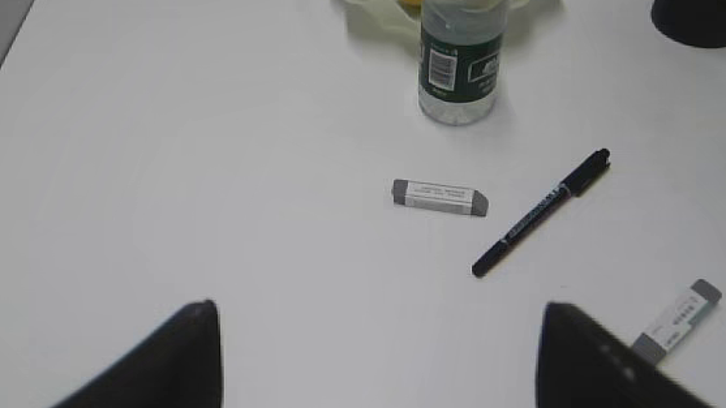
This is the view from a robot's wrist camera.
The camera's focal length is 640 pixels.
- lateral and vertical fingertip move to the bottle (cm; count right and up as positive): +6, +3
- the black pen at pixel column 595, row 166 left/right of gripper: right
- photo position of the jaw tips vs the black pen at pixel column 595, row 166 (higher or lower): lower
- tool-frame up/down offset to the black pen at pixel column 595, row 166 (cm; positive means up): -8
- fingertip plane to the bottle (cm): 32
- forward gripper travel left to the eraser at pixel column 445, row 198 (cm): 30
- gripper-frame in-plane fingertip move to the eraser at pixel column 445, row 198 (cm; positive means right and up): +5, -9
